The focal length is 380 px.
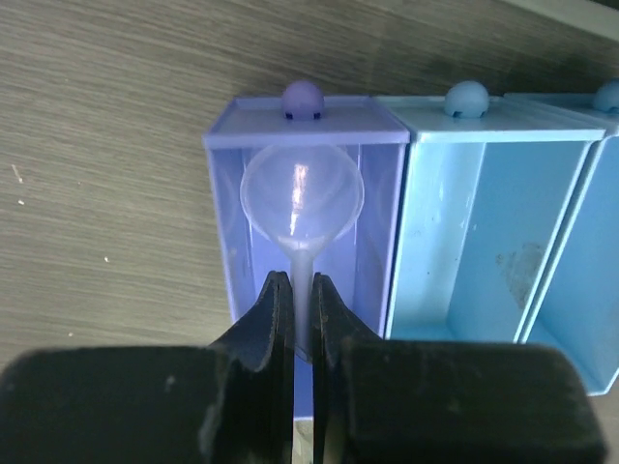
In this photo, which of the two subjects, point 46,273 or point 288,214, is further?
point 46,273

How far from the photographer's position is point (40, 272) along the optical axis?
0.240 metres

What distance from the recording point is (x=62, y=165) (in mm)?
209

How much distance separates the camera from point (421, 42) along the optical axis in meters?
0.193

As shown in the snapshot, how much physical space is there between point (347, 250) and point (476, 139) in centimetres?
11.4

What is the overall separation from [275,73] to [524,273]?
0.538 ft

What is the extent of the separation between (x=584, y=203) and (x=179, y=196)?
248 mm

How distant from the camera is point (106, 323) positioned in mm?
264

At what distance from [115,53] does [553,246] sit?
0.757 feet

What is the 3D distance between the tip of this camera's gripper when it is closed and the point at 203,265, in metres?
0.118

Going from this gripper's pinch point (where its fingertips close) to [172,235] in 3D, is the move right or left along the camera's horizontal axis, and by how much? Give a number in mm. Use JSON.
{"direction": "left", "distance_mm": 82}

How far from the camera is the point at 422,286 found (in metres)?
0.267

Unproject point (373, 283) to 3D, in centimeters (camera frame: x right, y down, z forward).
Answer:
(3.4, 2.7, 20.6)

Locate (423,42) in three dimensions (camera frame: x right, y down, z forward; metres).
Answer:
(0.058, -0.098, 0.193)

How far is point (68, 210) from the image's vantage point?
0.222 m

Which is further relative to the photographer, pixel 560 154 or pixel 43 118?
pixel 43 118

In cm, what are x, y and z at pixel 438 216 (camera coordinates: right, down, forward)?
(8.1, -1.1, 24.1)

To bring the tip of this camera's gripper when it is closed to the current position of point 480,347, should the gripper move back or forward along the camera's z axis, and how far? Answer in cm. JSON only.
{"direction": "back", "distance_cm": 11.5}

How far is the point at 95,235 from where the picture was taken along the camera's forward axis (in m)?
0.231

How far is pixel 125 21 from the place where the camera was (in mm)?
179

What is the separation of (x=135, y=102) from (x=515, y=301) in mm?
226

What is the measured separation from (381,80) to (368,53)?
0.015 meters

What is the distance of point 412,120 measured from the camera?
16.3 cm

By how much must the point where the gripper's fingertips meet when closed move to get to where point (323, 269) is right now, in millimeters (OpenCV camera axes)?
(12, 5, 100)

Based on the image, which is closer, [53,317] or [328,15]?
[328,15]

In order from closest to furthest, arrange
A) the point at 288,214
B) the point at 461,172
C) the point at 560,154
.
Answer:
1. the point at 288,214
2. the point at 560,154
3. the point at 461,172

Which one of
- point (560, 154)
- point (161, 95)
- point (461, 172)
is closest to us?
point (560, 154)
